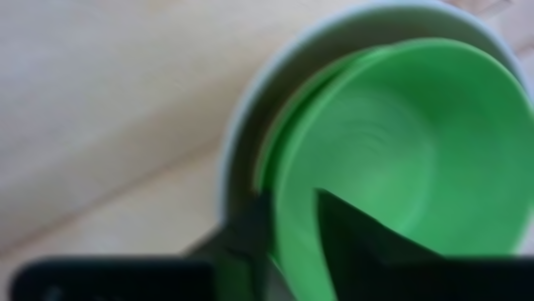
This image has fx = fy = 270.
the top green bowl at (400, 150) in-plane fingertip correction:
6.7 centimeters right, then 0.2 centimeters up
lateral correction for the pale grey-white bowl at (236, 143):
left
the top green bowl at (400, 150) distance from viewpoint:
15.9 centimeters
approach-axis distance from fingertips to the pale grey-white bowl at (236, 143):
5.6 centimeters
